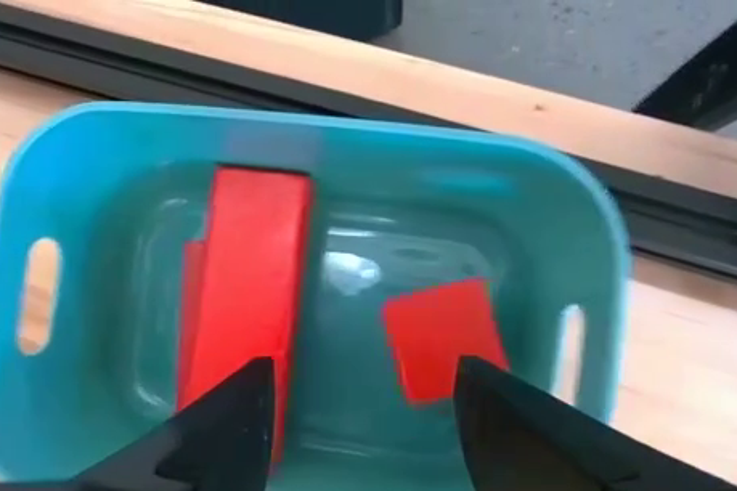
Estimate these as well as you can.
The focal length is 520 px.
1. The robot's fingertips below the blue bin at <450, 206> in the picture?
Yes.
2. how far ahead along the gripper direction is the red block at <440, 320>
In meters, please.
Approx. 0.044m.
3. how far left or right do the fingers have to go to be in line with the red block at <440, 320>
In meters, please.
Estimate: 0.027m to the right.
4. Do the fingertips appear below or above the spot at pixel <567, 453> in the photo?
In the photo, the fingertips are above the spot at pixel <567, 453>.
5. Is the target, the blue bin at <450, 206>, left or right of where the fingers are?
I'm going with right.
